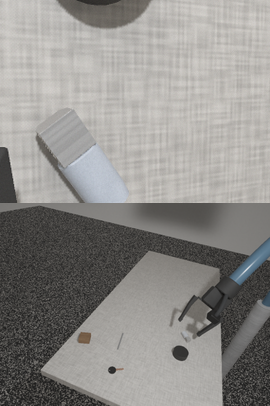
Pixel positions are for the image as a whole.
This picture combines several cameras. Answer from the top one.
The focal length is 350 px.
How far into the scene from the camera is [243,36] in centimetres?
19.3

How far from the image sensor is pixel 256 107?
20.0cm

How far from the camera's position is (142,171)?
169 mm

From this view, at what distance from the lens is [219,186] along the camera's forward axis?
191 millimetres

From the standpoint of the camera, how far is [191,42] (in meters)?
0.178

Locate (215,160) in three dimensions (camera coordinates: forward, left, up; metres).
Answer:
(0.189, -0.043, -0.032)

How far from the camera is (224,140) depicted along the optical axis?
0.191 m

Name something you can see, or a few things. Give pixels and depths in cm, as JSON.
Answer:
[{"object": "plug", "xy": [82, 161], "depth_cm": 13.7}]

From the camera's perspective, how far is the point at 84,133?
5.43 inches

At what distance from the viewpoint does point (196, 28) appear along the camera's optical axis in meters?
0.179
